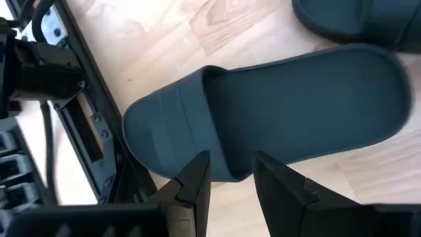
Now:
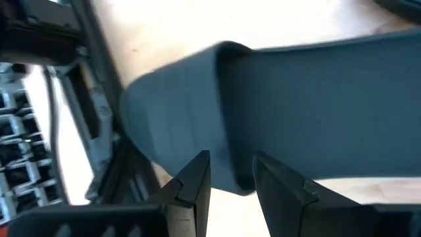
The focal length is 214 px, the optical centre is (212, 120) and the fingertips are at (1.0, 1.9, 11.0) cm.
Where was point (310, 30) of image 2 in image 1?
[267, 53]
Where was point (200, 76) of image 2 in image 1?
[193, 93]
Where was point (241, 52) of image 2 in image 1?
[220, 73]
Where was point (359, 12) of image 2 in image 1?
[300, 37]
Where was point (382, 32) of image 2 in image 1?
[318, 49]
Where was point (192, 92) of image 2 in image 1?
[186, 106]
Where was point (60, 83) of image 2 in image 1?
[59, 114]
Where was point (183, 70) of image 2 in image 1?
[177, 90]
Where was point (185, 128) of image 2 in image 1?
[182, 136]
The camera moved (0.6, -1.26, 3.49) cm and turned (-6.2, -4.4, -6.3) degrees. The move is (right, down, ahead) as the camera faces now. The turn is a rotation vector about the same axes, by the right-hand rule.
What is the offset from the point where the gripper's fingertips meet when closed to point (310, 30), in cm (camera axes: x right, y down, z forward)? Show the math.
In image 1: (267, 53)
Lens distortion: small, but the shift is too small to rely on once the turn is undone
Depth by eye ≈ 13.9 cm
Right of the camera = (x − centre x) × depth / focal length = (310 − 212) × 13.9 / 214 = 6.4 cm
Down from the camera = (y − centre y) × depth / focal length = (30 − 120) × 13.9 / 214 = -5.8 cm
From the fingertips = (right, down, depth) − fingertips = (6.4, -5.8, 13.9) − (1.0, 1.9, 11.0) = (5.4, -7.7, 2.9) cm
If I closed now, would that point be between the fingertips? no
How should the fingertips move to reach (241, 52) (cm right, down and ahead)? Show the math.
In image 1: (220, 73)
Lens distortion: small
Corrected for the turn = (220, 73) rotated by (6.2, 4.4, 6.3) degrees = (244, 50)
Parallax in x = 244 − 241 = 3 px, too small to triangulate
Depth by eye ≈ 14.3 cm
Right of the camera = (x − centre x) × depth / focal length = (241 − 212) × 14.3 / 214 = 1.9 cm
Down from the camera = (y − centre y) × depth / focal length = (52 − 120) × 14.3 / 214 = -4.5 cm
From the fingertips = (right, down, depth) − fingertips = (1.9, -4.5, 14.3) − (1.0, 1.9, 11.0) = (0.9, -6.4, 3.3) cm
If I closed now, would that point be between the fingertips? no
